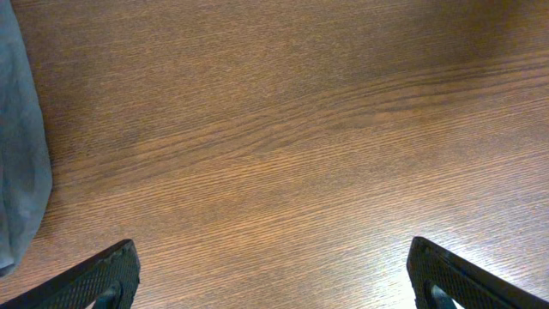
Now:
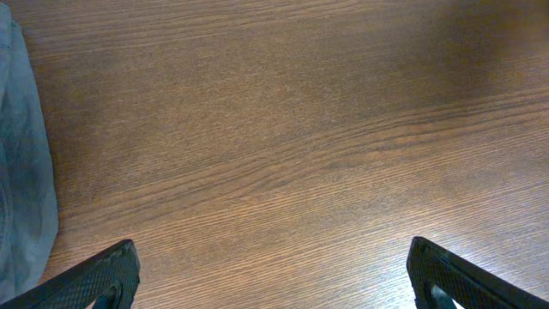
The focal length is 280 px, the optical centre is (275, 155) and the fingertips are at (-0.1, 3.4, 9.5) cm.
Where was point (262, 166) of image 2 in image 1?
[264, 124]
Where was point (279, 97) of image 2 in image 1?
[284, 51]
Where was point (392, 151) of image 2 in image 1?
[403, 112]
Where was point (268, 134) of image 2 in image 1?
[272, 91]
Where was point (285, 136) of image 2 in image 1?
[290, 94]
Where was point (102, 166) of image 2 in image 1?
[96, 122]
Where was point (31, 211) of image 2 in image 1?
[23, 166]
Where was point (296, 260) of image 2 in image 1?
[298, 222]
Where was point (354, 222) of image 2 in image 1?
[360, 185]
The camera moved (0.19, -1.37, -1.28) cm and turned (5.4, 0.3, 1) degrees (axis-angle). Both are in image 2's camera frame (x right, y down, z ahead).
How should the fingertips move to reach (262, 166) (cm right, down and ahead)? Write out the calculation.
In image 1: (264, 124)
Lens distortion: small
With the camera's turn undone = (264, 124) rotated by (-5.4, -0.3, -1) degrees = (262, 151)
Disparity in y = 151 - 166 = -15 px
Pixels from centre = 151 - 155 = -4 px
Depth = (focal length · move down - pixels from centre · move ahead) / disparity = (280 · (-1.37) - (-4) · (-1.28)) / (-15) = (-383.6 - 5.12) / (-15) = -388.72 / (-15) = 25.9 cm
Right of the camera = (x - centre x) · depth / focal length = (262 - 275) · 25.9 / 280 = -1.2 cm
Down from the camera = (y - centre y) · depth / focal length = (166 - 155) · 25.9 / 280 = 1.0 cm
Offset = (right, down, depth) - fingertips = (-1.2, 1.0, 25.9) - (-0.1, 3.4, 9.5) = (-1.1, -2.4, 16.4) cm
Between the fingers? no
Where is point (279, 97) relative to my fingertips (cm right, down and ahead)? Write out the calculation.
In image 1: (284, 51)
Lens distortion: small
With the camera's turn undone = (284, 51) rotated by (-5.4, -0.3, -1) degrees = (281, 80)
Disparity in y = 80 - 97 = -17 px
Pixels from centre = 80 - 155 = -75 px
Depth = (focal length · move down - pixels from centre · move ahead) / disparity = (280 · (-1.37) - (-75) · (-1.28)) / (-17) = (-383.6 - 96) / (-17) = -479.6 / (-17) = 28.2 cm
Right of the camera = (x - centre x) · depth / focal length = (279 - 275) · 28.2 / 280 = 0.4 cm
Down from the camera = (y - centre y) · depth / focal length = (97 - 155) · 28.2 / 280 = -5.8 cm
Offset = (right, down, depth) - fingertips = (0.4, -5.8, 28.2) - (-0.1, 3.4, 9.5) = (0.5, -9.2, 18.7) cm
Between the fingers? no
